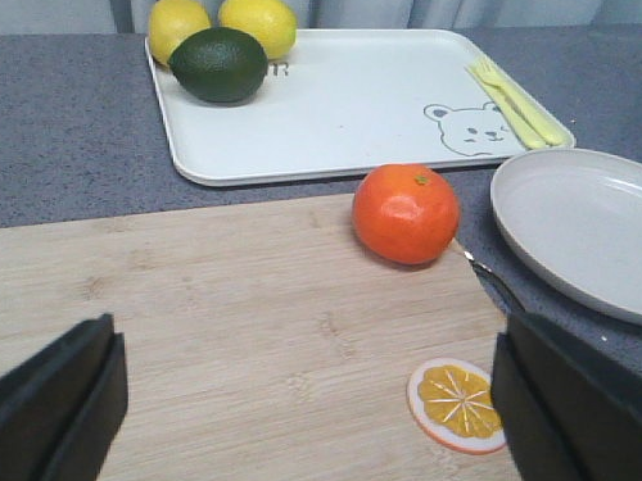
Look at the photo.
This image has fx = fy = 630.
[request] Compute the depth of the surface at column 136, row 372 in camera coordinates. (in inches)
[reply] Around 13.1 inches.
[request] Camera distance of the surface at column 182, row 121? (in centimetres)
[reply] Around 53.6 centimetres.
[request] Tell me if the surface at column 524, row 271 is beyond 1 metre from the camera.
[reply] No.
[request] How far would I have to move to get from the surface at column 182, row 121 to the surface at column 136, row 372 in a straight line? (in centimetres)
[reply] Around 26.6 centimetres.
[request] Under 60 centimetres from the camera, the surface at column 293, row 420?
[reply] Yes.
